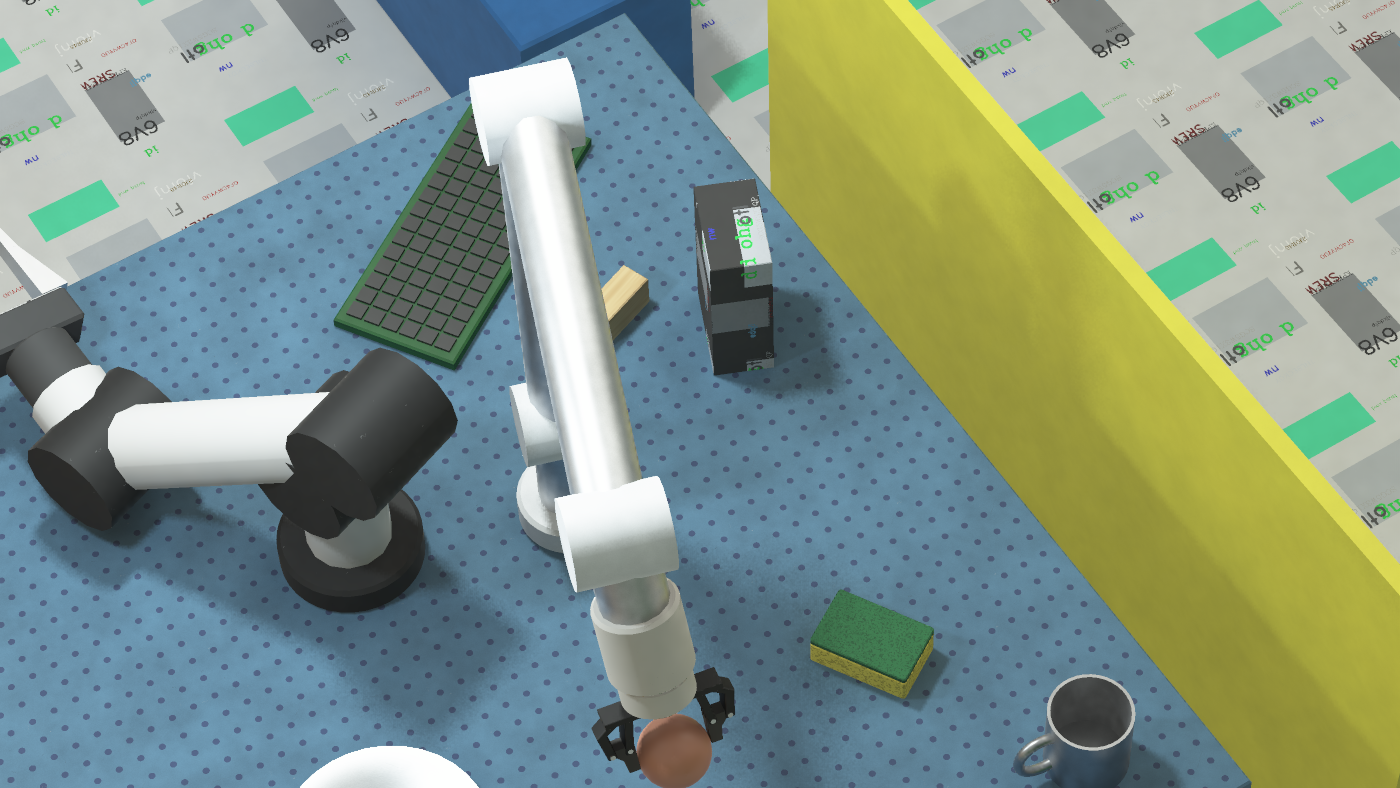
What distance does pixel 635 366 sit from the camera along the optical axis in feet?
12.496

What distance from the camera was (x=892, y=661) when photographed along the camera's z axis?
3573 millimetres

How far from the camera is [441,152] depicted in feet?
12.949

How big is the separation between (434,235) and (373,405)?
0.476 meters

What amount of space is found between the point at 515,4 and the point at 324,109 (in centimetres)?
40.8

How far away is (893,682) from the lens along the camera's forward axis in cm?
357.3

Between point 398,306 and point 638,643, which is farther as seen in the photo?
point 398,306

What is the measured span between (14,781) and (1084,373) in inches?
43.79

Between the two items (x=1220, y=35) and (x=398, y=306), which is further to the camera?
(x=1220, y=35)

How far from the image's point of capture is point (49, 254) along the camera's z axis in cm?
483.6

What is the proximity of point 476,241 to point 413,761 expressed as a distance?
1.909 ft

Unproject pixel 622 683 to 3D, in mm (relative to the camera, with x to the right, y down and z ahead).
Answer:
(-61, 229, 3162)

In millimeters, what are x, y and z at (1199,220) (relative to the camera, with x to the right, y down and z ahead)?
(604, -210, 4822)

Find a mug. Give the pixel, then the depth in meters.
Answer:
[1084, 735], 3.559 meters

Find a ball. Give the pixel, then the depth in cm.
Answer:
(674, 751), 321.7 cm

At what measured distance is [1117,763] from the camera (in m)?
3.498

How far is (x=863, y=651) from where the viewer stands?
3580 mm

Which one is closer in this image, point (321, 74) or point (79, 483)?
point (79, 483)

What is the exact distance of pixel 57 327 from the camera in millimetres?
3701
